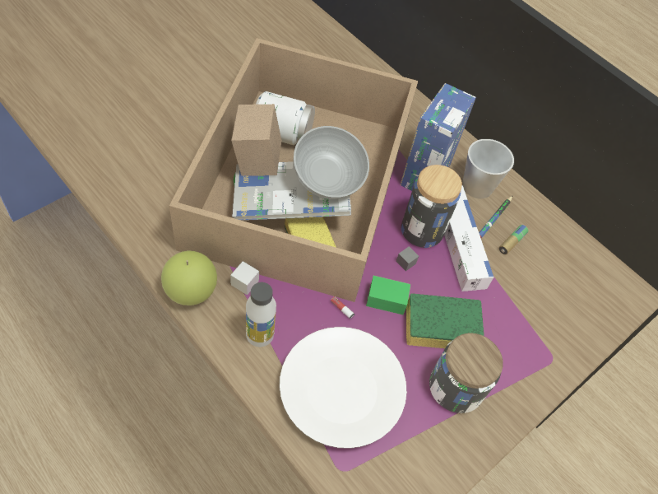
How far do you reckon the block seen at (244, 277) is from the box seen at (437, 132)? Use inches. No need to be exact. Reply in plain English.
15 inches or so.

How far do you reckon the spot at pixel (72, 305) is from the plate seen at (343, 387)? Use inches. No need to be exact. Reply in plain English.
51 inches or so.

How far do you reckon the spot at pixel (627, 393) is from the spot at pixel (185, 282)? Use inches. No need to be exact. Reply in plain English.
62 inches or so.

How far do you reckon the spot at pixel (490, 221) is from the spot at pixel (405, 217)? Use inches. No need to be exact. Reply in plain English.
7 inches or so.

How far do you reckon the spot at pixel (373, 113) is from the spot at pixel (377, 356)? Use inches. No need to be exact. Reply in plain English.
19 inches or so.

